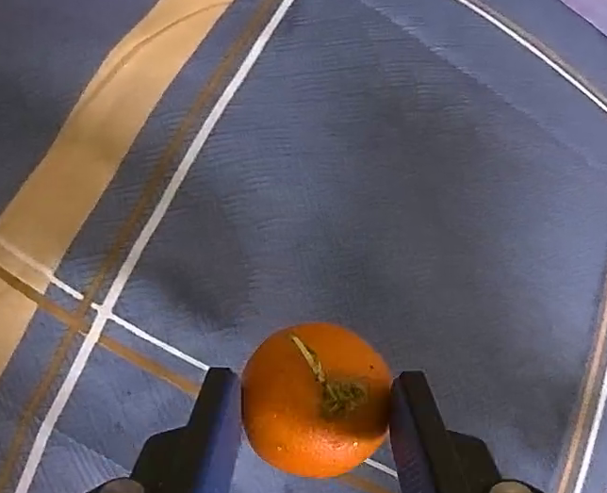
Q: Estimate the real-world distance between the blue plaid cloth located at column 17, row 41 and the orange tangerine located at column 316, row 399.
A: 171 mm
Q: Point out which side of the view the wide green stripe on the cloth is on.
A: The wide stripe is tan, on the left.
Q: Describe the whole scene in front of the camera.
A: A round orange citrus fruit with a bit of dry stem sits between two dark gripper fingers at the bottom of the view. Beneath it is a blue-grey surface with white, brown and tan stripes. A small patch of light purple shows in the top right corner.
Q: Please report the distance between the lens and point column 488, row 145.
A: 246 mm
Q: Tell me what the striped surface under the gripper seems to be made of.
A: It seems to be made of woven fabric.
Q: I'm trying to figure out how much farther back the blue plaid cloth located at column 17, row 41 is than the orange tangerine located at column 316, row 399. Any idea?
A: 70 mm
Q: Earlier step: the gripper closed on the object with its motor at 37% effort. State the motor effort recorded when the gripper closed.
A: 37% effort
